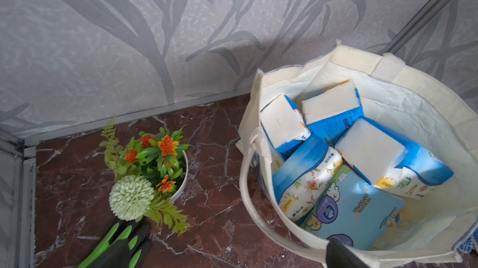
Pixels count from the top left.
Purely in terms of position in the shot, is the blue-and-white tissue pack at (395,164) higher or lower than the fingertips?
higher
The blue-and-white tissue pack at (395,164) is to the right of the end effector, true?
yes
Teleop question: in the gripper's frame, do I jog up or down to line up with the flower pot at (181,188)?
down
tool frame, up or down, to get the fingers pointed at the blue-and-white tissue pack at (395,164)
down
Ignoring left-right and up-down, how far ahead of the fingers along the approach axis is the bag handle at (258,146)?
roughly 15 cm
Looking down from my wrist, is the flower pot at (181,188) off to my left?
yes
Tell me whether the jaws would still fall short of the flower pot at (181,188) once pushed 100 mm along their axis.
yes
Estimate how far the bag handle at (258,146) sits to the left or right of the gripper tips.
4 cm right
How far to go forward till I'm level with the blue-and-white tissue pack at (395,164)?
roughly 16 cm
